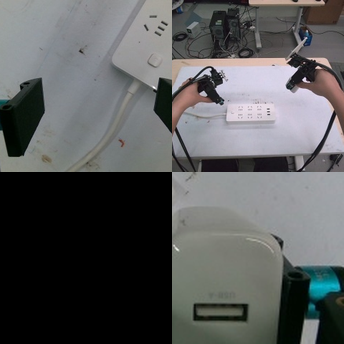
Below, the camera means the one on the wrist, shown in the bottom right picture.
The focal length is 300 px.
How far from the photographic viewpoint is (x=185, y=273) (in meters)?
0.074

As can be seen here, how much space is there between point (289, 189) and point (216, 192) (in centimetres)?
7.0

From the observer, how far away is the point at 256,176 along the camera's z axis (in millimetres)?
297

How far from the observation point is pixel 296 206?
1.005 ft

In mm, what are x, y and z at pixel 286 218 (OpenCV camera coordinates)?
(26, -39, 305)

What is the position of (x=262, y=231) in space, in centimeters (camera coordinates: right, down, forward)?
(0.1, -0.7, 7.8)

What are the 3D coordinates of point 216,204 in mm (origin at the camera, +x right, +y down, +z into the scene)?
(-40, -52, 290)

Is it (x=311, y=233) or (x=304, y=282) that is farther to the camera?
(x=311, y=233)

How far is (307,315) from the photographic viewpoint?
92 mm

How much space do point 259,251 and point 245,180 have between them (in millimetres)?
231

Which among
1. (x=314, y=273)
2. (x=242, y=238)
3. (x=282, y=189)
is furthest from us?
(x=282, y=189)

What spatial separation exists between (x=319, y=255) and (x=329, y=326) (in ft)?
0.796

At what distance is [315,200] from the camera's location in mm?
310

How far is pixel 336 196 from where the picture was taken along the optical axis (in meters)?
0.313

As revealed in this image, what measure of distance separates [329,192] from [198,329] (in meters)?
0.261

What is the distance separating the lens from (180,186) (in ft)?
0.926

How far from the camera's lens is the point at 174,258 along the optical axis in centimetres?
7.2

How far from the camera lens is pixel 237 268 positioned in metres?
0.076

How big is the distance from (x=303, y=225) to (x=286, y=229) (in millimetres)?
16

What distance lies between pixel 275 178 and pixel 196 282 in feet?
0.797

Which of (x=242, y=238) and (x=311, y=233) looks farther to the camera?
(x=311, y=233)

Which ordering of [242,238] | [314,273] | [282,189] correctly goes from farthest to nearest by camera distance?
[282,189] > [314,273] > [242,238]
